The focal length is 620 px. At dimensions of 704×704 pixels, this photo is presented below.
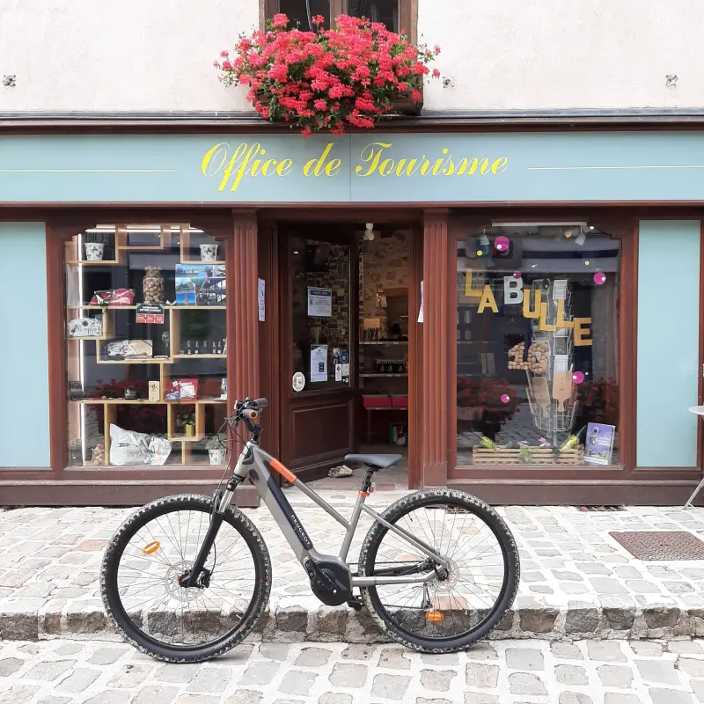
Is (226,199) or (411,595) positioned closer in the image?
(411,595)

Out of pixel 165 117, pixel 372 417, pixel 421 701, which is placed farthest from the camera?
pixel 372 417

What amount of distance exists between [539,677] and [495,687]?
0.28 m

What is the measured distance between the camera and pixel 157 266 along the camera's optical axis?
6238 mm

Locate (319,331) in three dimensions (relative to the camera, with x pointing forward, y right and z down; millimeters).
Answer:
(7102, -365, -235)

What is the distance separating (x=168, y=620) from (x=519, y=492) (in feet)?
11.7

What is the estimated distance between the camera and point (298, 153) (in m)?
5.75

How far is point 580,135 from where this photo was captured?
572cm

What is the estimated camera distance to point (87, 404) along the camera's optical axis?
246 inches

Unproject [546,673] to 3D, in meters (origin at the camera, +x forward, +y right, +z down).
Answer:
(3.40, 1.06, 1.75)

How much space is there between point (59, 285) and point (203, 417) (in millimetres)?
1875

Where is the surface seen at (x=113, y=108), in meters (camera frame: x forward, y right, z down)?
(5.85, -2.23, -2.28)

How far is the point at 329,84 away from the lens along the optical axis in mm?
5281

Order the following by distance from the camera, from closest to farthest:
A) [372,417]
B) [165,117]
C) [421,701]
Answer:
[421,701] → [165,117] → [372,417]

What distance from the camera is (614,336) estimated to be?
6.15m

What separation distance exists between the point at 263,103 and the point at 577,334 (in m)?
3.76

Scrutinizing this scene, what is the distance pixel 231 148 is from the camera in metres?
5.75

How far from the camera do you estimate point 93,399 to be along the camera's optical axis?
20.6ft

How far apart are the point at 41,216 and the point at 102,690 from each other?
4.37m

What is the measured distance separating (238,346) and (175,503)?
2788 mm

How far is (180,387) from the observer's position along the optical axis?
6.32 metres

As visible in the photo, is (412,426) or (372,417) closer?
(412,426)

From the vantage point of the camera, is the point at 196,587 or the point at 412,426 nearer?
the point at 196,587
